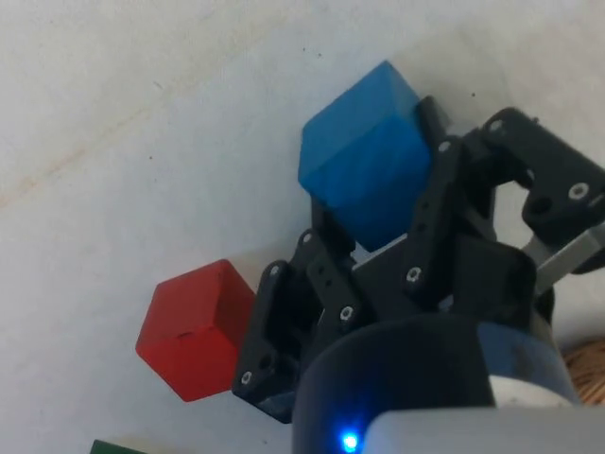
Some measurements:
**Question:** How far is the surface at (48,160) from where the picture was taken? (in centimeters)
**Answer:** 28.6 cm

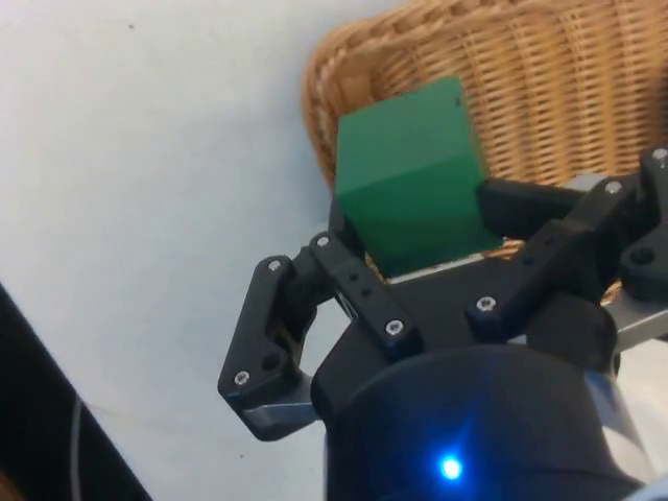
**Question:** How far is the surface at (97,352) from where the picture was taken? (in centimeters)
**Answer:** 52.4 cm

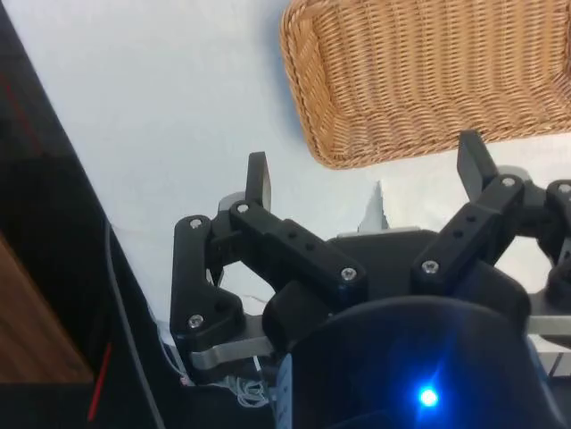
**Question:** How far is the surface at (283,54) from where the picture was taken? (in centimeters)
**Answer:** 49.8 cm

